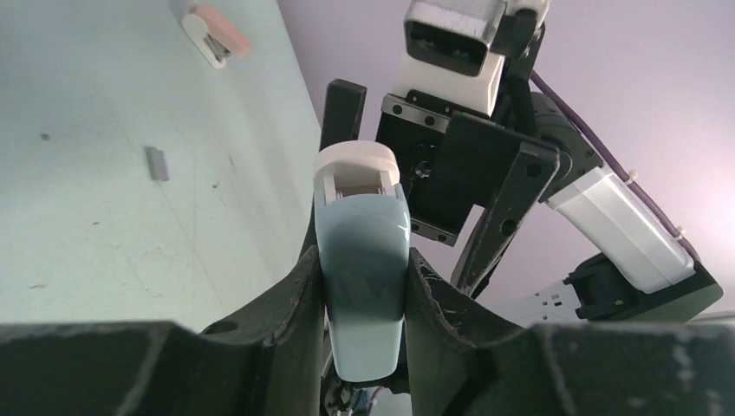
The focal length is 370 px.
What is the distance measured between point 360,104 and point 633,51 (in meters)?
0.638

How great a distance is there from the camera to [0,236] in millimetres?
203

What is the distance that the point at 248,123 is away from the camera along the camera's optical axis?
0.473 metres

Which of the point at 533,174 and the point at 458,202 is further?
the point at 458,202

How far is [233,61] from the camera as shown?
47.4cm

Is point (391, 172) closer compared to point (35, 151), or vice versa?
point (391, 172)

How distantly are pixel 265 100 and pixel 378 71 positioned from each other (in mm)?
269

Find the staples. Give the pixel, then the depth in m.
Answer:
(157,164), 0.314 m

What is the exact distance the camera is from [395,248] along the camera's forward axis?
4.51 inches

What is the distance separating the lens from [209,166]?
38.1cm

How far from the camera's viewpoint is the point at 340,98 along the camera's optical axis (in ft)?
0.668

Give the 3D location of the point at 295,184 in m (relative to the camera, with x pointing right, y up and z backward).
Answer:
(-0.112, 0.038, -0.561)

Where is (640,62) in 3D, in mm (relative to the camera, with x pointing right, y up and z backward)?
(453, 245, -617)

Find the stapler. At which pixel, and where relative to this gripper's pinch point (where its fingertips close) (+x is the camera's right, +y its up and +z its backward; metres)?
[360, 251], offset (-0.001, 0.005, 0.036)

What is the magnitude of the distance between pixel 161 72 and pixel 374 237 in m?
0.337

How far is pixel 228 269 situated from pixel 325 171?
0.293 m

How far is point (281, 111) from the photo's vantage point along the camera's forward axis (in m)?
0.571

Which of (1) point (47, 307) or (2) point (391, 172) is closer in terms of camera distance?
(2) point (391, 172)

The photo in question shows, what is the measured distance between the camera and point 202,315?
32.7 cm
